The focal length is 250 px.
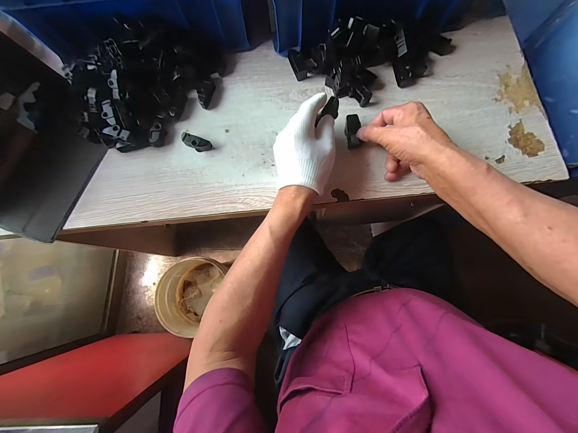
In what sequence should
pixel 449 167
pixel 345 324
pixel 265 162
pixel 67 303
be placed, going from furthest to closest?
pixel 67 303
pixel 265 162
pixel 345 324
pixel 449 167

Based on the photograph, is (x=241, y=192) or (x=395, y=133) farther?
(x=241, y=192)

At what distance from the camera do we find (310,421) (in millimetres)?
222

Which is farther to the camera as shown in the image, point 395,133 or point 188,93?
point 188,93

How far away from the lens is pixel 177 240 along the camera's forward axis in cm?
110.8

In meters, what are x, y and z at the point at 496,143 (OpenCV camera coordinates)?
(0.325, -0.114, 0.383)

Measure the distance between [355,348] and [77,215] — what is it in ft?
1.454

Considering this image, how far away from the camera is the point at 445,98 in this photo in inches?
15.85

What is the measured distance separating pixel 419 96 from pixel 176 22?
15.59 inches

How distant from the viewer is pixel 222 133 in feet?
1.311

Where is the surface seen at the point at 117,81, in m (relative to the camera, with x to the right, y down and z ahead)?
(-0.261, -0.205, 0.373)

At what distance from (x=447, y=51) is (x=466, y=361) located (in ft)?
1.555

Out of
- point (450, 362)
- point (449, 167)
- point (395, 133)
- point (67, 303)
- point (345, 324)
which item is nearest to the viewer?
point (450, 362)

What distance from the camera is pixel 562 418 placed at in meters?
0.166

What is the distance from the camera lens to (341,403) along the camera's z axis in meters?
0.229

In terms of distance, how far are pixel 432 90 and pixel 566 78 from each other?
0.569 m

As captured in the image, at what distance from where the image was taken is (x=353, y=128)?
14.80 inches

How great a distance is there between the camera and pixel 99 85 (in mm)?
380

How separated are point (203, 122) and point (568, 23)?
0.946 metres

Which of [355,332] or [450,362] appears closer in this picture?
[450,362]

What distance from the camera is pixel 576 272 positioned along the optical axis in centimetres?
22.7

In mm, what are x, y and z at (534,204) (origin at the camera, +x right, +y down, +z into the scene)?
(246, -12, 245)

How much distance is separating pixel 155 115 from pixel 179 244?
0.830 meters
